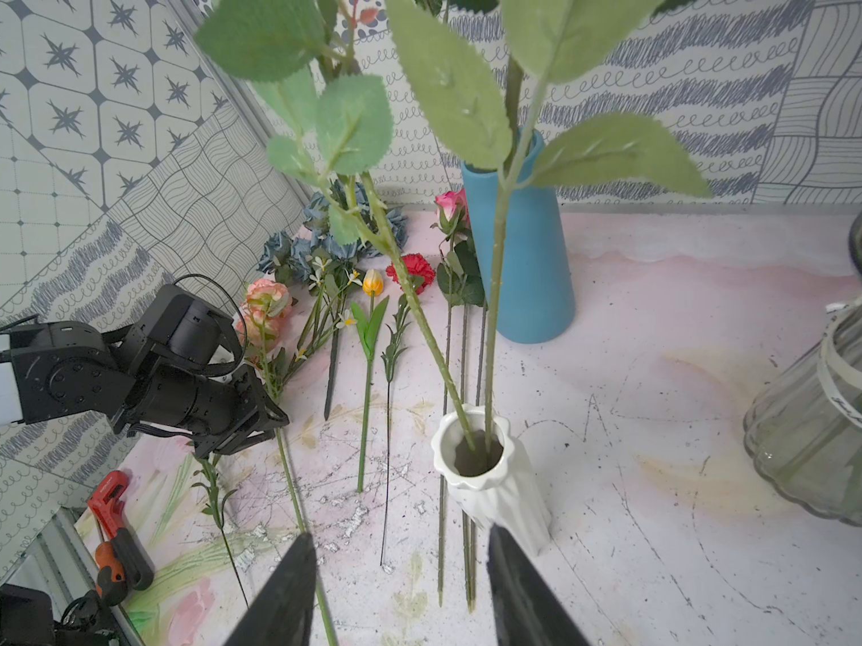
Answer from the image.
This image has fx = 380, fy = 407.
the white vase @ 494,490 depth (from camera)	229 mm
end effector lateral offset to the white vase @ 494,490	right 57 mm
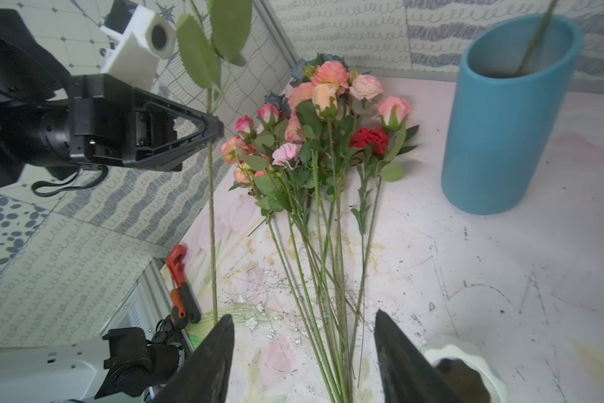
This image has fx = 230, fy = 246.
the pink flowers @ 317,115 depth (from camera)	421 mm
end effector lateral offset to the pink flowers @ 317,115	right 27 mm
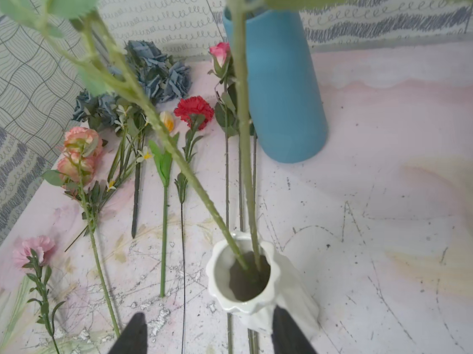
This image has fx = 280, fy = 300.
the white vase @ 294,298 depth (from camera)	208 mm
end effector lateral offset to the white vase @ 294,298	right 64 mm
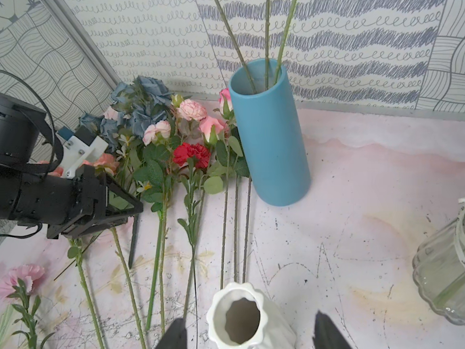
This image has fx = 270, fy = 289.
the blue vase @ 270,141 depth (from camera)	348 mm
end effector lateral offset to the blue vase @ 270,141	right 27 mm
